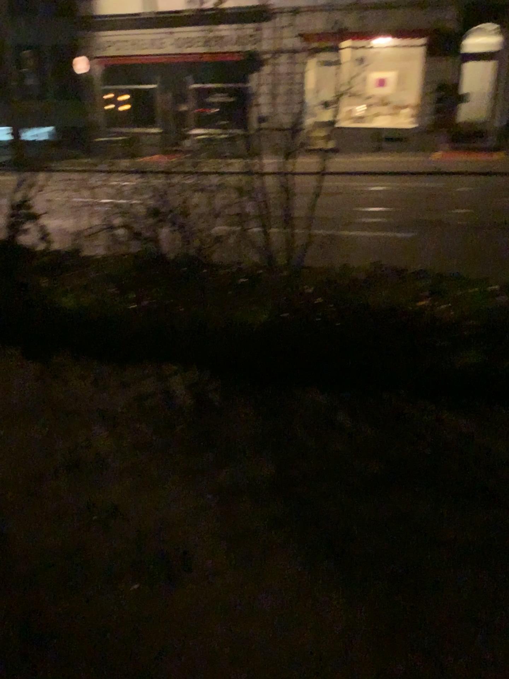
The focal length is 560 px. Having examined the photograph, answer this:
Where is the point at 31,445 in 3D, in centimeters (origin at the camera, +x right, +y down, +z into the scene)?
(-110, 56, 278)

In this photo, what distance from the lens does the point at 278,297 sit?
13.6 feet

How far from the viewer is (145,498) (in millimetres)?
2377

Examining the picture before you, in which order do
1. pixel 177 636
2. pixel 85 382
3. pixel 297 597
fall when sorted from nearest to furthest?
pixel 177 636, pixel 297 597, pixel 85 382

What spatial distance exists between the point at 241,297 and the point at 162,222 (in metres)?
0.79

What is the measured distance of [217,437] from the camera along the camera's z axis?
111 inches

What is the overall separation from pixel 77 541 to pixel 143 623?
511 millimetres

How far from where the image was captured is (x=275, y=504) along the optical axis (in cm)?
233

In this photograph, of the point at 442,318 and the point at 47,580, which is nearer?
the point at 47,580

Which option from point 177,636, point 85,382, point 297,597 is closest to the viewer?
point 177,636

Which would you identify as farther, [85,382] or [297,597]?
[85,382]

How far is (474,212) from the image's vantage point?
3570 millimetres

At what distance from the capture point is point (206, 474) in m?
2.53

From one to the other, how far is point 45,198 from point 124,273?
0.82 meters

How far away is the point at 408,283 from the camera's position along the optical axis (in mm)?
4027

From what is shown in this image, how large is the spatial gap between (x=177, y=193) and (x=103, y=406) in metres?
1.70

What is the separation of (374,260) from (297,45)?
1563mm

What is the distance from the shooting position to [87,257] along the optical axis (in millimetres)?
4438

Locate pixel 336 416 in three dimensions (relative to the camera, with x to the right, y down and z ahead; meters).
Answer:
(0.44, 0.45, 2.98)

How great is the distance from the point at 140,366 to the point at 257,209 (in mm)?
1388

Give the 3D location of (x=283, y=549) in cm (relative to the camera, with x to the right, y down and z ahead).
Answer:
(11, 80, 207)

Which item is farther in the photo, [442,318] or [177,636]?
[442,318]

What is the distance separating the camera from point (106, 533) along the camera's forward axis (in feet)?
7.17
